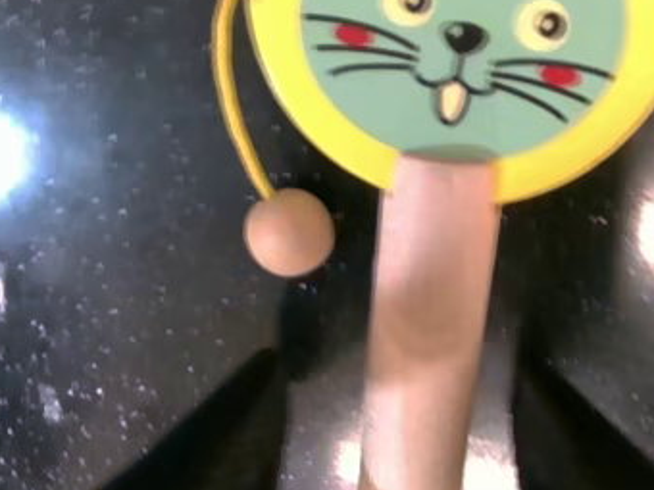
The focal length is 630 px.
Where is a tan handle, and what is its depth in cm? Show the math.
Location: (437, 206)
Edge pixels: (369, 332), (482, 343)
Size in pixels = √((482 − 369)² + (343 − 332)²) = 114 px
Actual size ≈ 1.3 cm
Depth = focal length × actual size ÷ size in pixels = 630 × 1.3 ÷ 114 = 7.2 cm
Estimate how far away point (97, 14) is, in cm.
8.0
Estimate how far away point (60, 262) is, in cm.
9.2
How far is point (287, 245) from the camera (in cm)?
7.7
